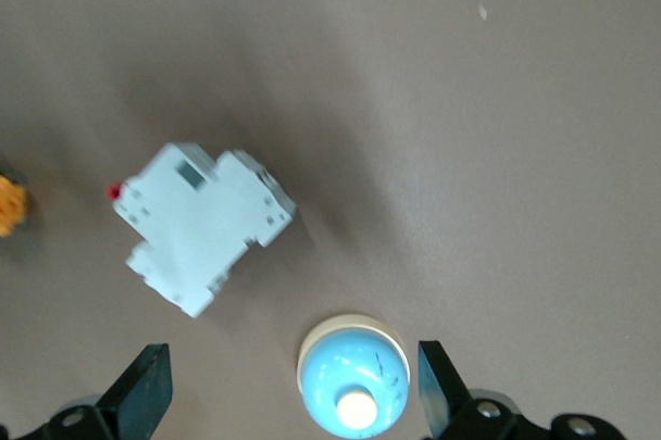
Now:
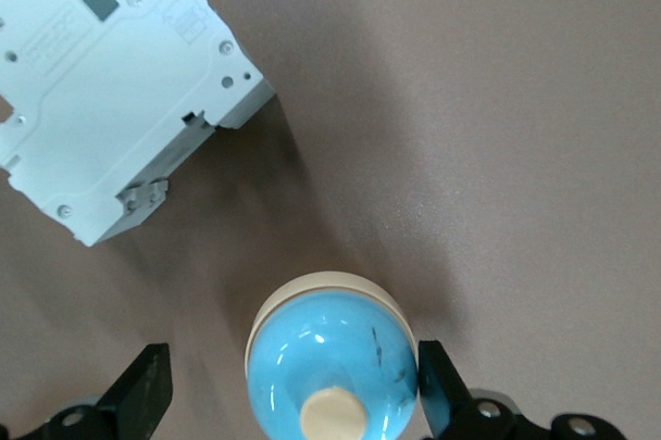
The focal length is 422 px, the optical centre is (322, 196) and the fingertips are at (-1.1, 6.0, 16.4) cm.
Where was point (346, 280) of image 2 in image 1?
[357, 321]
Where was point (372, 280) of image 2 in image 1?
[377, 318]
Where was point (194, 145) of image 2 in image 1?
[249, 252]
